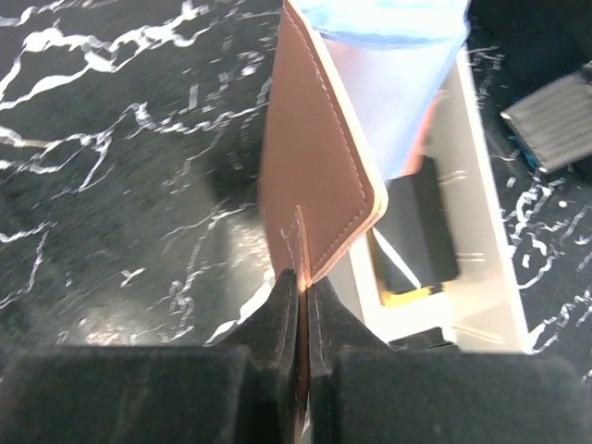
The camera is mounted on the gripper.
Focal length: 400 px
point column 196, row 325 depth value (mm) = 267
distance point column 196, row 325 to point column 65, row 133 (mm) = 149
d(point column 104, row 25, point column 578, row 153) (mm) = 366
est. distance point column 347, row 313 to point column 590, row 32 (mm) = 282
